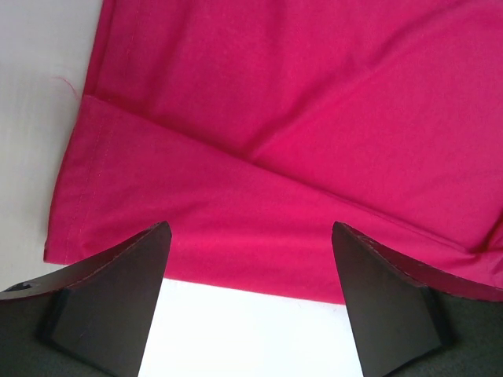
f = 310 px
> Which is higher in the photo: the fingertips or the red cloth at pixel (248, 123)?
In the photo, the red cloth at pixel (248, 123) appears higher than the fingertips.
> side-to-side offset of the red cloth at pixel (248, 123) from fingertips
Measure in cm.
0.3 cm to the left, approximately.
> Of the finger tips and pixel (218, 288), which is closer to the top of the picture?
The finger tips are nearer the top of the picture than pixel (218, 288).
